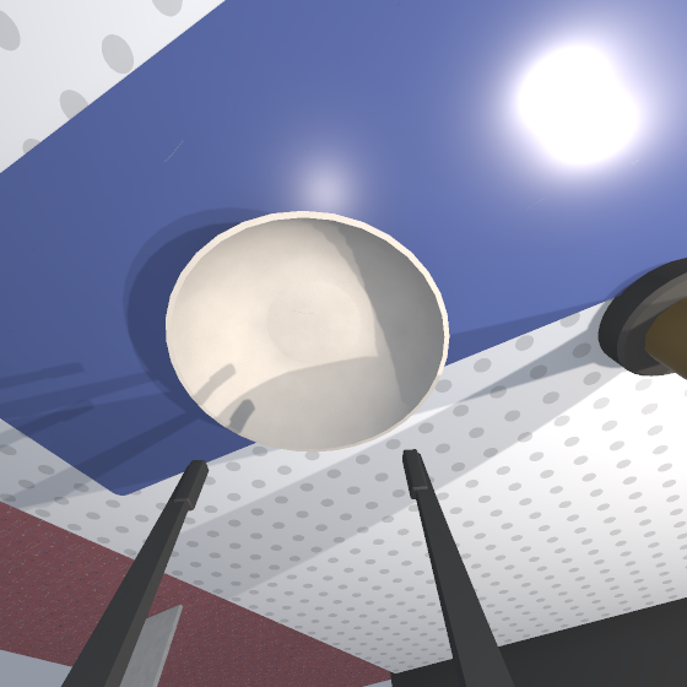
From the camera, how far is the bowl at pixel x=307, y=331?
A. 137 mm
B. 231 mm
B.
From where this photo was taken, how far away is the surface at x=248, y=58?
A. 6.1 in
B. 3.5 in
A.
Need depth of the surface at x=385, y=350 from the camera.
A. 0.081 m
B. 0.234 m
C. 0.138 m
B.
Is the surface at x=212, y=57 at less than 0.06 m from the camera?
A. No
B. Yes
A.
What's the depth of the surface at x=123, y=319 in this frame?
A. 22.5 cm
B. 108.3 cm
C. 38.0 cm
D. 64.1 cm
A.
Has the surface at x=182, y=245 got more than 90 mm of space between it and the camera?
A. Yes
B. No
A.
